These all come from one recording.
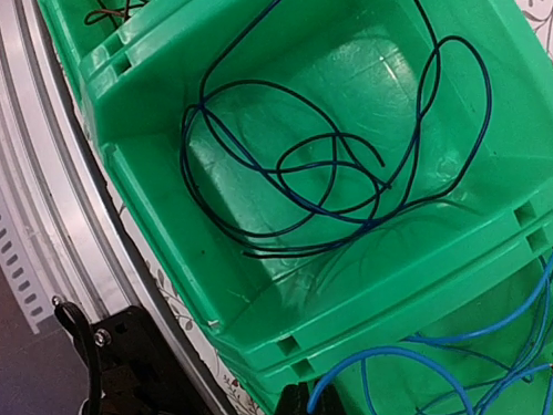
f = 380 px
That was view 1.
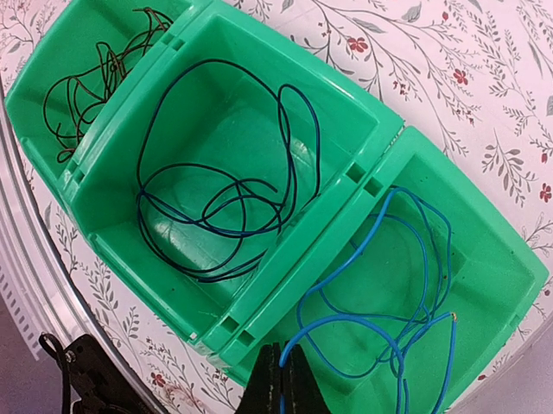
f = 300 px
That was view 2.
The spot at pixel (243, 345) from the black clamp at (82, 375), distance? Around 226 mm, point to point.
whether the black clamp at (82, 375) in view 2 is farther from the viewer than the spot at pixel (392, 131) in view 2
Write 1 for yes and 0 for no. 1
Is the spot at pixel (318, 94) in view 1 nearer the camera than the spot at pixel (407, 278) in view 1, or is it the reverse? Closer: the spot at pixel (407, 278) in view 1
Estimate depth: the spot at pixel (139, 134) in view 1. 173 mm or so.
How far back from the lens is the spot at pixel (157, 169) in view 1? Maybe 177 mm.
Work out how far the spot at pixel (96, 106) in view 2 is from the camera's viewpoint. About 219 mm.
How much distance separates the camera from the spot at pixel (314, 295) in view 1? 144 mm from the camera.
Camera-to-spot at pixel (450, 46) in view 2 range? It's 196 mm away.
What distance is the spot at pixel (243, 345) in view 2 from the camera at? 124 mm, roughly.
